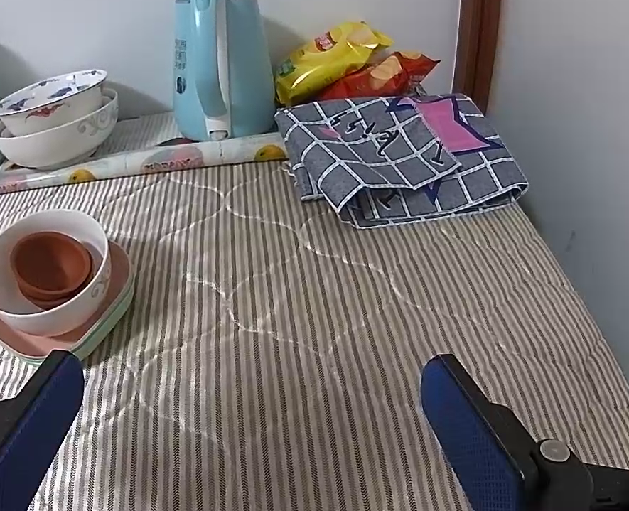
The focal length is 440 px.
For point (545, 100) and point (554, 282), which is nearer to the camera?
point (554, 282)

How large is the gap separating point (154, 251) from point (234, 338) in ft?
0.455

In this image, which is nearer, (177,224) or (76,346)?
(76,346)

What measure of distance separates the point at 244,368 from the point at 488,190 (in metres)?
0.329

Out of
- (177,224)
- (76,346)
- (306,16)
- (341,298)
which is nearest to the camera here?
(76,346)

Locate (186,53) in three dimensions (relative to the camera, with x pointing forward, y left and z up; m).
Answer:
(0.491, 0.155, 0.254)

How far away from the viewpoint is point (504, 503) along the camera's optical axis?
0.069m

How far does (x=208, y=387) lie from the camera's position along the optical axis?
1.046 feet

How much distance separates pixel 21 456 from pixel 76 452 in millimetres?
253

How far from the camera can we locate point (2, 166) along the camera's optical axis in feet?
1.793

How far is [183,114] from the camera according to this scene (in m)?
0.550

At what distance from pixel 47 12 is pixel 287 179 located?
46.6 centimetres

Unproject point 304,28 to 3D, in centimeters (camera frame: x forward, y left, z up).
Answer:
(62.8, 0.7, 35.8)

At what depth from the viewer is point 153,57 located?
0.604 m

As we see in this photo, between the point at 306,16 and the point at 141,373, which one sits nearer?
the point at 141,373

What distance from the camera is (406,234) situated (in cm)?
45.3

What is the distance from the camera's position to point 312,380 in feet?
1.076

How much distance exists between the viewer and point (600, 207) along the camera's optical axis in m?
0.487

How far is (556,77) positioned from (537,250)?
271 millimetres

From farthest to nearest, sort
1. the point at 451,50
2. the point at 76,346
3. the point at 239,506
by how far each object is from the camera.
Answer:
the point at 451,50, the point at 76,346, the point at 239,506

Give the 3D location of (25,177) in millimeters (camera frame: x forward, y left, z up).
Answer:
(487, 383, 103)

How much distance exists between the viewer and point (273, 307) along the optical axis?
1.250 ft

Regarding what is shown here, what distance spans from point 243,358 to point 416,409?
0.466 ft
